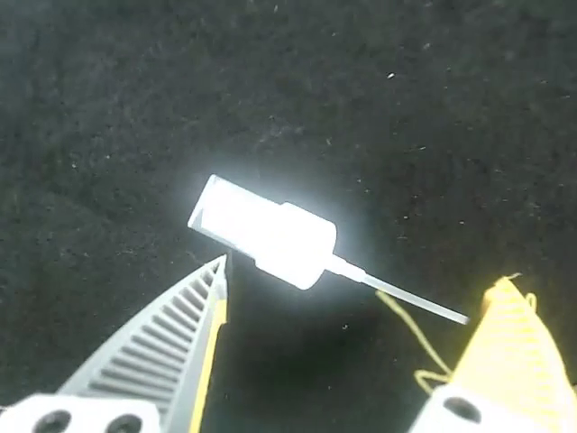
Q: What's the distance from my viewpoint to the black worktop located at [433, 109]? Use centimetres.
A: 13.3 centimetres
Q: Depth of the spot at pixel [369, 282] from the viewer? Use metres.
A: 0.147 metres
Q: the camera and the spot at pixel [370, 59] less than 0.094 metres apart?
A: No
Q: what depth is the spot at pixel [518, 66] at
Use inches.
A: 5.2 inches
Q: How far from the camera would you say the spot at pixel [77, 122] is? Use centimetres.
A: 12.2 centimetres
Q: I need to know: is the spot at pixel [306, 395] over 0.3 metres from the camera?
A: No
